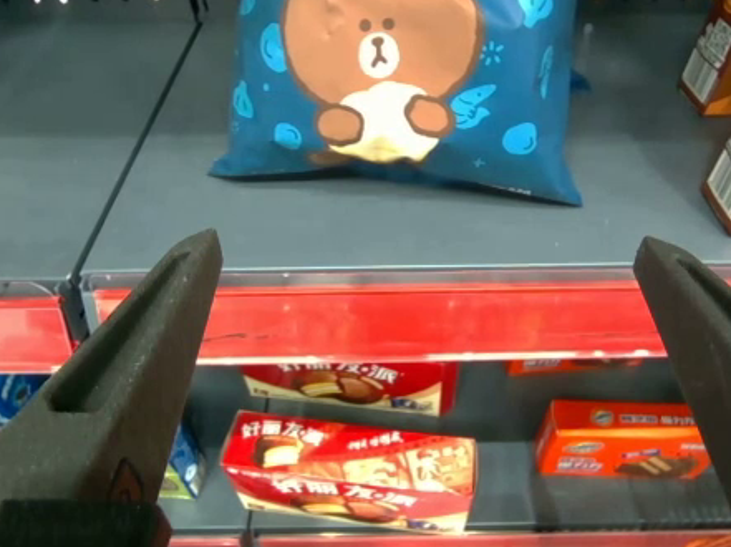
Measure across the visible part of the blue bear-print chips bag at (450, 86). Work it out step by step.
Actual span ≈ 16.7 cm
Edge pixels: (234, 86), (569, 86)
Span in pixels = 569 - 234 = 335 px
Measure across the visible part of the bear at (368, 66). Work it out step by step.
Actual span ≈ 8.6 cm
Edge pixels: (289, 66), (476, 66)
Span in pixels = 476 - 289 = 187 px
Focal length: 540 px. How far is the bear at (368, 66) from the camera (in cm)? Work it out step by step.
Distance = focal length × actual span / span in pixels = 540 × 8.6 / 187 = 24.8 cm
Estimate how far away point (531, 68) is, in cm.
24.6
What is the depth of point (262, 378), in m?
0.650
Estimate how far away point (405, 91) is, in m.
0.252
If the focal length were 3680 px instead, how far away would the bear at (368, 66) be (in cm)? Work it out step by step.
Distance = focal length × actual span / span in pixels = 3680 × 8.6 / 187 = 169.2 cm
